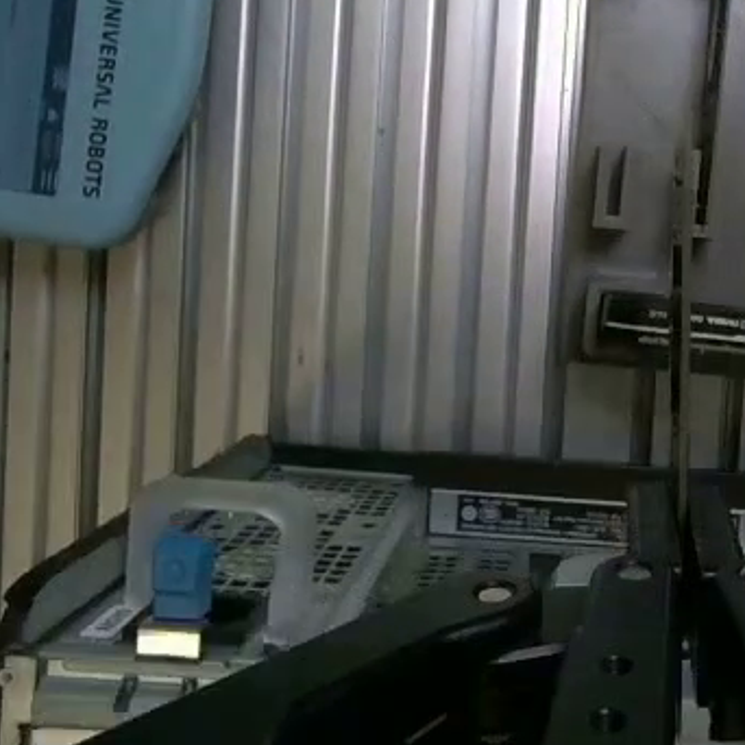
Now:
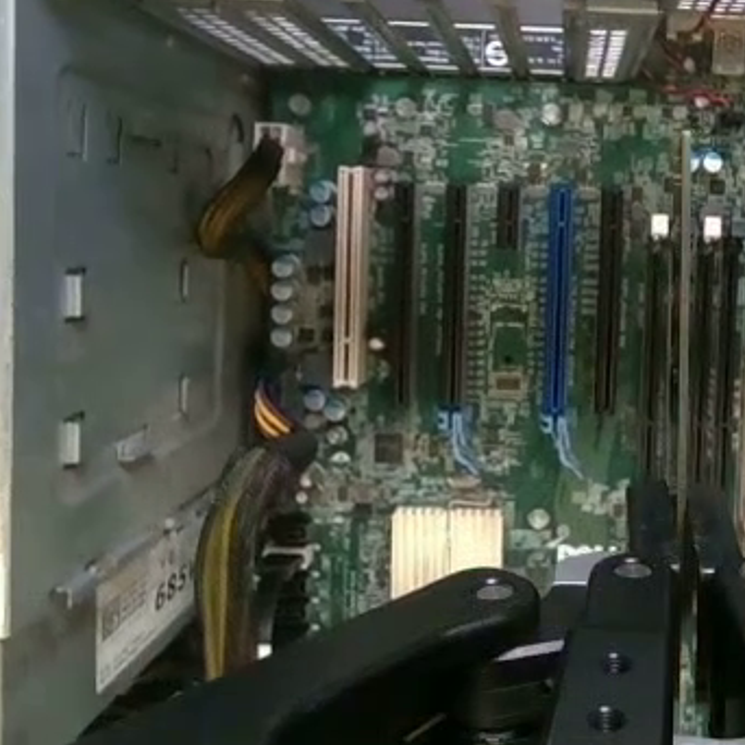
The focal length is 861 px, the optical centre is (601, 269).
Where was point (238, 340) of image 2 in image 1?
out of view
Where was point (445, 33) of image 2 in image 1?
hidden
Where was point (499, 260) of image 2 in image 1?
hidden
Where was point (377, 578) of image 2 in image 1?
out of view
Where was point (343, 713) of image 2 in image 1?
on the gripper
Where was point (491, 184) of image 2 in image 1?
hidden
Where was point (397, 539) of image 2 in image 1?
out of view
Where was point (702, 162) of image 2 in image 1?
out of view
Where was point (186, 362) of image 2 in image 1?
out of view
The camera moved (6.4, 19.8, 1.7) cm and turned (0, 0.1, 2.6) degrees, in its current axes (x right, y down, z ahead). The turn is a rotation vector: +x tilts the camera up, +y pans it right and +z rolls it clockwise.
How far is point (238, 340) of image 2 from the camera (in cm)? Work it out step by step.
Same point in image 1: out of view, so can't triangulate
Depth ≈ 33.5 cm
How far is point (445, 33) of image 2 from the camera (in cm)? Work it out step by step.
Same point in image 1: hidden, so can't triangulate
Depth ≈ 28.1 cm
